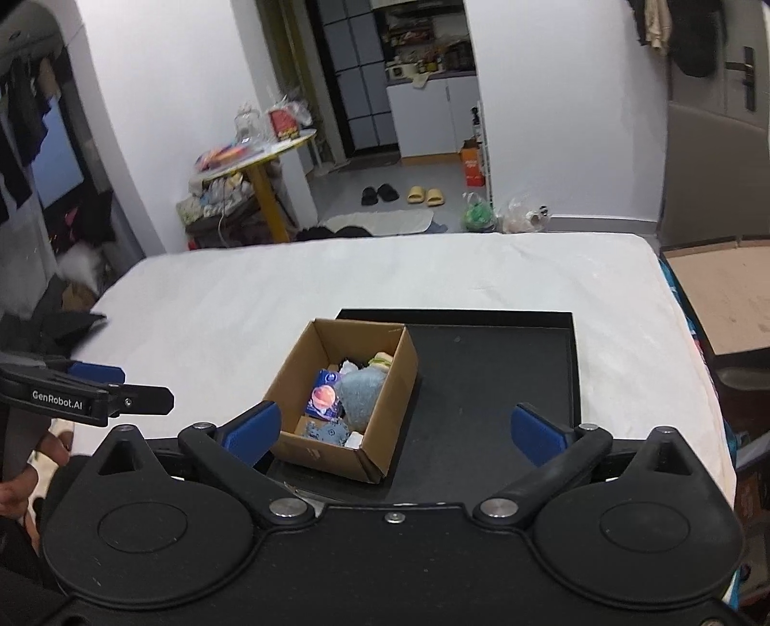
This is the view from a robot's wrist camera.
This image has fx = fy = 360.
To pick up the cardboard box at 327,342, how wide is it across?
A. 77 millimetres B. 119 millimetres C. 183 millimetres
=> C.
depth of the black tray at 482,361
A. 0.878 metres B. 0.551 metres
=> B.
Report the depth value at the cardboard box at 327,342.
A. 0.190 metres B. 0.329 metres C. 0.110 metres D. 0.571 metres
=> D.
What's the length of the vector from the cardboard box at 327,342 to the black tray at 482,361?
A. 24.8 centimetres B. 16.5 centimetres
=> A.
